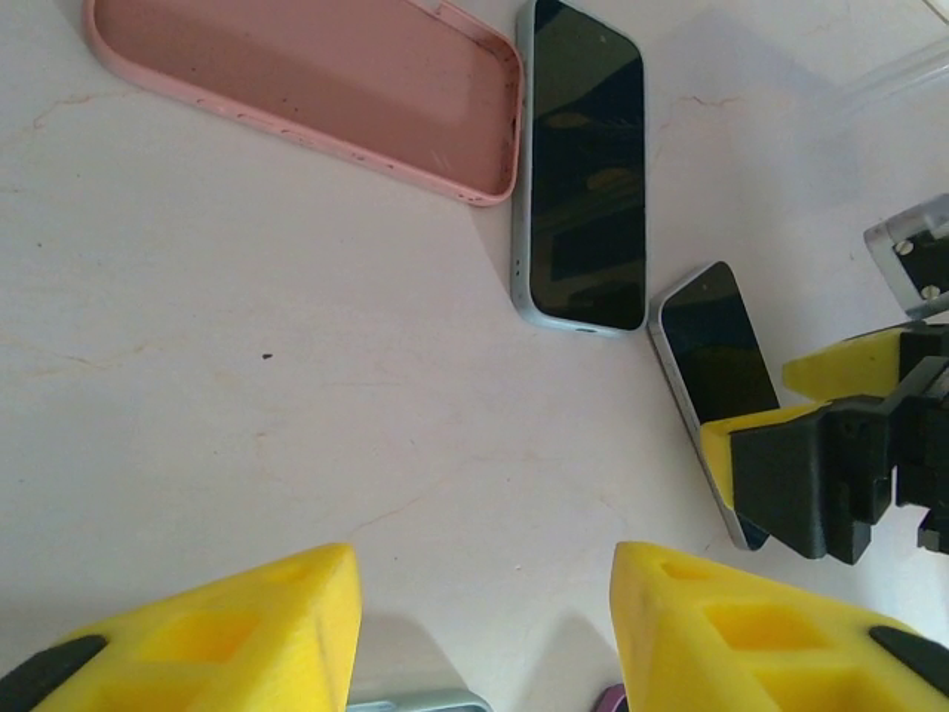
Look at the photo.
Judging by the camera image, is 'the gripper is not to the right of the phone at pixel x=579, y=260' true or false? true
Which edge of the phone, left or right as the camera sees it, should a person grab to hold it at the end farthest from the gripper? right
